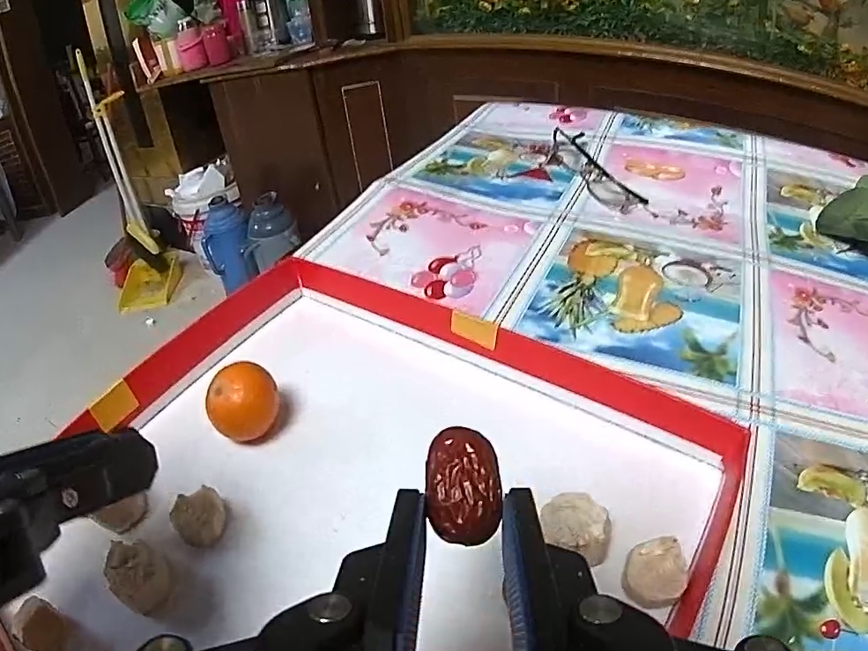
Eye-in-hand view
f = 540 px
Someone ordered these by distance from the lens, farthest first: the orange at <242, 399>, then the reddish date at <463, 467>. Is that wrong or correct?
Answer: correct
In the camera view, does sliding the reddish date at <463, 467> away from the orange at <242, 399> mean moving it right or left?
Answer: right
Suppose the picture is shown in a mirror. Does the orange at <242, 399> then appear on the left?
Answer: no
